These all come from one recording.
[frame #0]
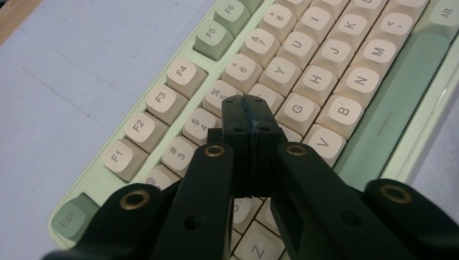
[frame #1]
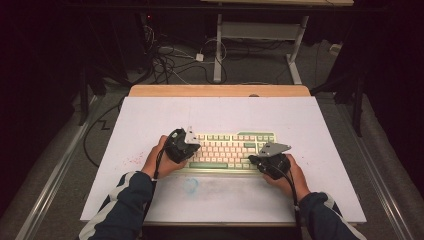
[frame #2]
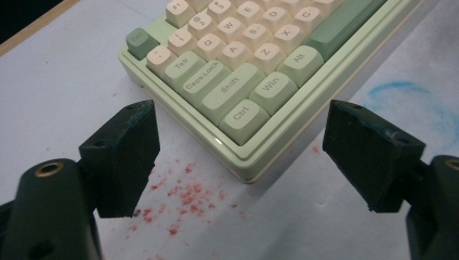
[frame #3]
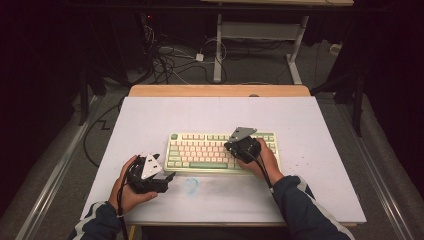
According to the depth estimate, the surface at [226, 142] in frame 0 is 9.1 cm from the camera.
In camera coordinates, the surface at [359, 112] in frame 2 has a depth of 9.4 cm.
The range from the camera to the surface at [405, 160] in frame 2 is 7.3 cm.
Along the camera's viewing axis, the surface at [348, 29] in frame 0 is 16.5 cm out.
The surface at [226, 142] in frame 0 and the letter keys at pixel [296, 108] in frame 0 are 8.5 cm apart.
